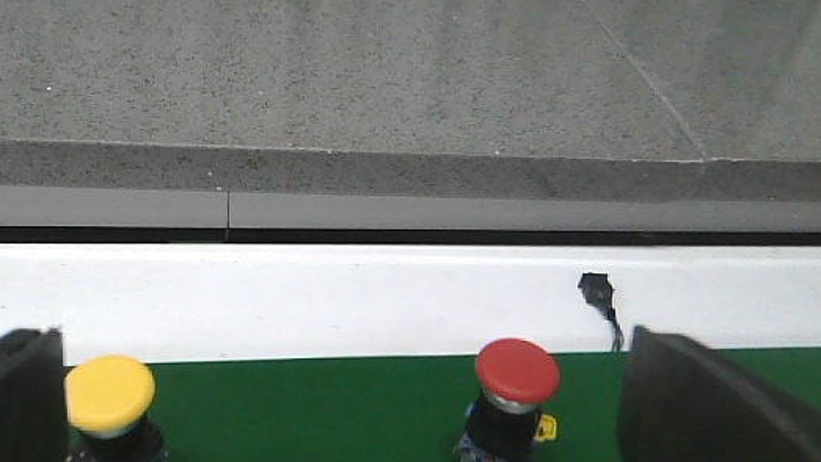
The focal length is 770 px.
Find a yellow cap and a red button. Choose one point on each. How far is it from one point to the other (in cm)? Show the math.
Yellow cap: at (109, 390), depth ~ 32.8 cm
Red button: at (517, 371), depth ~ 35.3 cm
Offset in the image plane ~ 17.9 cm
Depth offset = 35.3 - 32.8 = 2.5 cm
Straight-line distance = sqrt(offset in the image plane**2 + depth offset**2) = sqrt(17.9**2 + 2.5**2) = 18.1 cm
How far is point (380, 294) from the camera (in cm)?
58.6
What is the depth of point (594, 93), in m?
0.680
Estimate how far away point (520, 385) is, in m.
0.346
